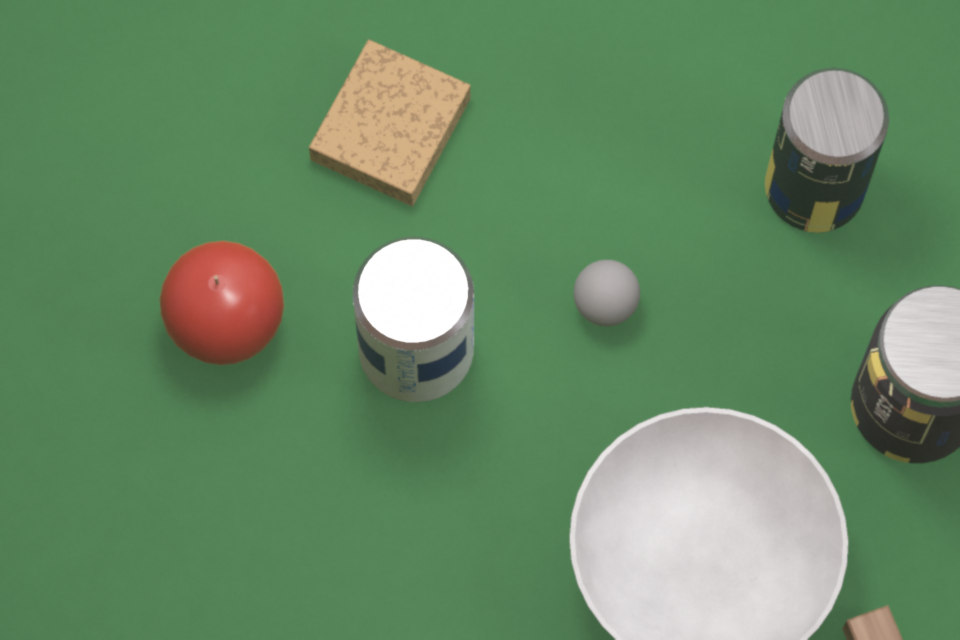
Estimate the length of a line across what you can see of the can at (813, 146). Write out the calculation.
Actual span ≈ 6.5 cm
Edge pixels: (775, 137), (876, 162)
Span in pixels = √((876 - 775)² + (162 - 137)²) = 104 px
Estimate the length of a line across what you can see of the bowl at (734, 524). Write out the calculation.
Actual span ≈ 16.9 cm
Edge pixels: (571, 524), (845, 524)
Span in pixels = 845 - 571 = 274 px
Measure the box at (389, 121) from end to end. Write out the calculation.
Actual span ≈ 9.0 cm
Edge pixels: (358, 181), (421, 63)
Span in pixels = √((421 - 358)² + (181 - 63)²) = 134 px
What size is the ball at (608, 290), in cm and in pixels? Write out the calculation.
Actual span ≈ 4.1 cm
Edge pixels: (583, 316), (629, 270)
Span in pixels = √((629 - 583)² + (316 - 270)²) = 65 px
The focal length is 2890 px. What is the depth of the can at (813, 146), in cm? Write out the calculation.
Distance from the camera = focal length · actual span / span in pixels = 2890 · 6.5 / 104 = 180.6 cm
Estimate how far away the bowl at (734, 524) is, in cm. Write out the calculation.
Distance from the camera = focal length · actual span / span in pixels = 2890 · 16.9 / 274 = 178.3 cm
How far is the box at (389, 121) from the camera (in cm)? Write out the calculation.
Distance from the camera = focal length · actual span / span in pixels = 2890 · 9.0 / 134 = 194.1 cm
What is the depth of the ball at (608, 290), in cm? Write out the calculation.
Distance from the camera = focal length · actual span / span in pixels = 2890 · 4.1 / 65 = 182.3 cm
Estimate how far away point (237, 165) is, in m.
1.905
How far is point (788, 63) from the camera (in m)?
1.931
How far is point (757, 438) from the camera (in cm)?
180.5
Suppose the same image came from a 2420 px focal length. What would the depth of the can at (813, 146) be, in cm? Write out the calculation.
Distance from the camera = focal length · actual span / span in pixels = 2420 · 6.5 / 104 = 151.2 cm
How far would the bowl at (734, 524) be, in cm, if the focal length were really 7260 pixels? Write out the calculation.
Distance from the camera = focal length · actual span / span in pixels = 7260 · 16.9 / 274 = 447.8 cm
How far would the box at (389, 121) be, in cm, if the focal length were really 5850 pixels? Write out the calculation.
Distance from the camera = focal length · actual span / span in pixels = 5850 · 9.0 / 134 = 392.9 cm
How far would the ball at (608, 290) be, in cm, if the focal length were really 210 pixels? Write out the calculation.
Distance from the camera = focal length · actual span / span in pixels = 210 · 4.1 / 65 = 13.2 cm
